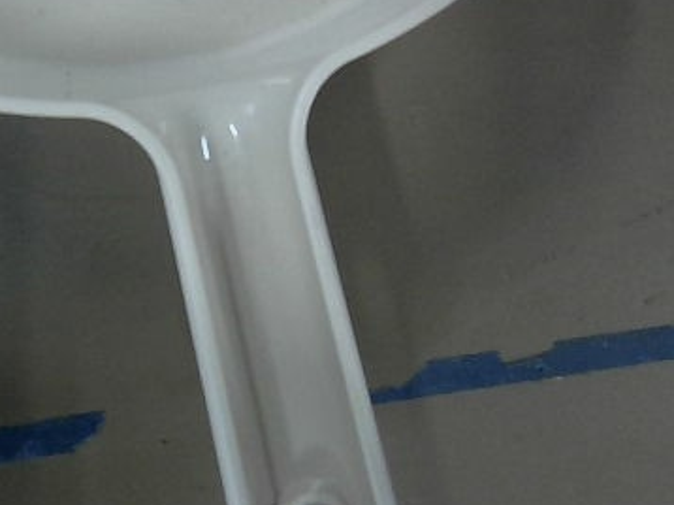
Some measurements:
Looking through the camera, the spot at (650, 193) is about 25.6cm away.
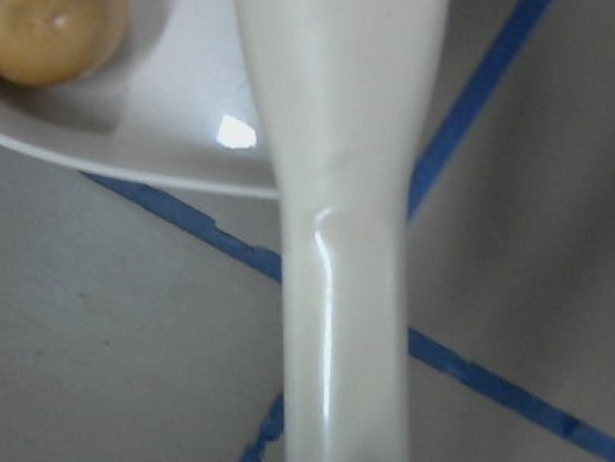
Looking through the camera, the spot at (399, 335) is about 13.7cm away.
